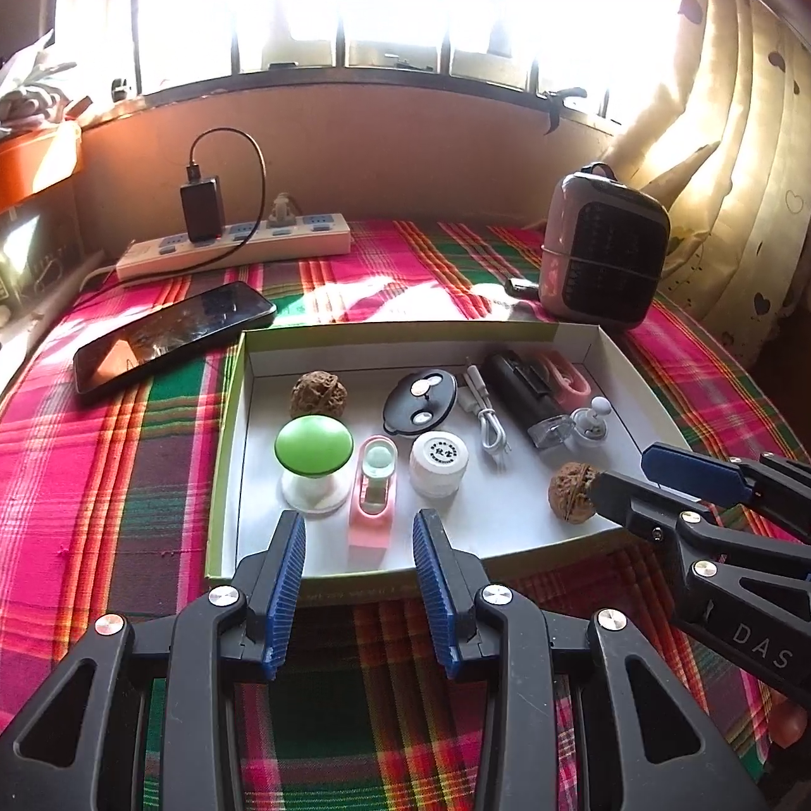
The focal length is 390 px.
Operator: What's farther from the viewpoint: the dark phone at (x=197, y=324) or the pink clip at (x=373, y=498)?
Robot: The dark phone, by depth.
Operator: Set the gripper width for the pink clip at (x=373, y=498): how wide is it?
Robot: Close to 1.7 cm.
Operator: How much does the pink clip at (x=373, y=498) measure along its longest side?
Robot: Looks like 5.1 cm.
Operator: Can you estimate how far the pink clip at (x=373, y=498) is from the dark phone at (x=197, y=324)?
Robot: Around 19.5 cm.
